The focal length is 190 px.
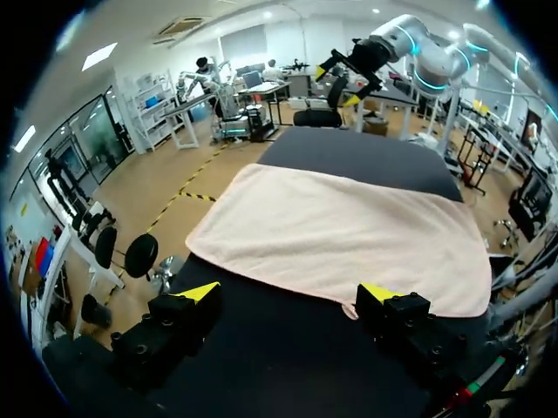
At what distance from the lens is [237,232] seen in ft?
1.236

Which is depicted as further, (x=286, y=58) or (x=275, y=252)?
(x=286, y=58)

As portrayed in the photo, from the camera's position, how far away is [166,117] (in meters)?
1.970

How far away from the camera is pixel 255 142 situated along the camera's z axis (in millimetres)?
2214

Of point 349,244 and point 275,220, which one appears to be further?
point 275,220

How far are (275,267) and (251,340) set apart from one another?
0.135 metres

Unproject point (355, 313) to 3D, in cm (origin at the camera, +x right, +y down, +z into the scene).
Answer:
(10.8, 15.4, 24.5)

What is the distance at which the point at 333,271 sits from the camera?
29.9cm

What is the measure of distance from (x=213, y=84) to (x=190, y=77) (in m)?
0.341

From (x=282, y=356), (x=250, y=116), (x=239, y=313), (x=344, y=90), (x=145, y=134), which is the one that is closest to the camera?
(x=282, y=356)

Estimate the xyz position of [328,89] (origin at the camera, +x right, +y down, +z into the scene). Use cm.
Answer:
(73.5, -221.6, 262.0)

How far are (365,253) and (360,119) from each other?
5.604ft

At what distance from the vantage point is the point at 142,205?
1.708 meters

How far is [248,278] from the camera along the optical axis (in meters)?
0.312

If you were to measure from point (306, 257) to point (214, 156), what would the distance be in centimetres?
220.9

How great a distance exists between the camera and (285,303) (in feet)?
0.906

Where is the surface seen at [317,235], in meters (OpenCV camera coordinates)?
(0.061, 0.038, 0.350)

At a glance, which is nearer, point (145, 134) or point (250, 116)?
point (250, 116)

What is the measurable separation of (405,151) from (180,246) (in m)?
1.551

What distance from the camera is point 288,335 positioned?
9.49 inches

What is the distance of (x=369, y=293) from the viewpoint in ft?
0.286

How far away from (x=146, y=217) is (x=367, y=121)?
2649mm

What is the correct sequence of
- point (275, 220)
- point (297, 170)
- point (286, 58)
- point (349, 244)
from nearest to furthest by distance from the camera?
point (349, 244) → point (275, 220) → point (297, 170) → point (286, 58)
